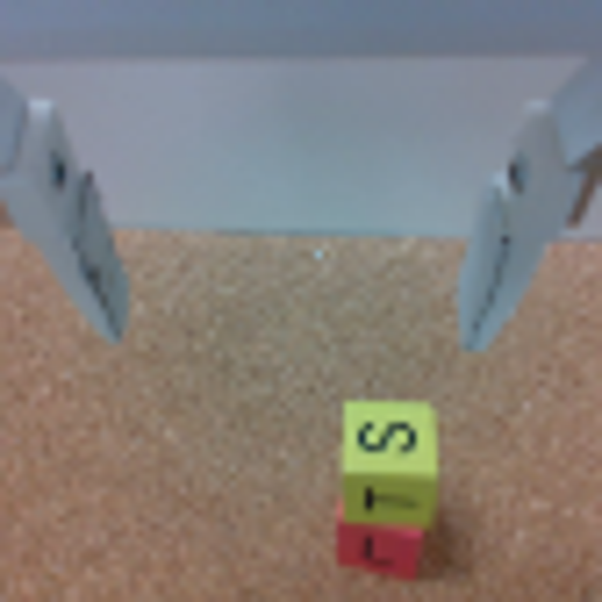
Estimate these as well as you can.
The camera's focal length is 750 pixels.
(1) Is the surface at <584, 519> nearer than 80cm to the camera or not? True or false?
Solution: true
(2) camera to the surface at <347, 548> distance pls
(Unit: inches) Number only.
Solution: 12.1
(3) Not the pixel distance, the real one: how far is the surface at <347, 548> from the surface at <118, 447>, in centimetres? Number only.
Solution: 12.5
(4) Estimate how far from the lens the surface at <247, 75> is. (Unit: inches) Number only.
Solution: 22.9
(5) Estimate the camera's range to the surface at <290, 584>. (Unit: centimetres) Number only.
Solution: 31.3
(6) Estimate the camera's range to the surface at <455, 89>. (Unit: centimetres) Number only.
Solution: 55.6
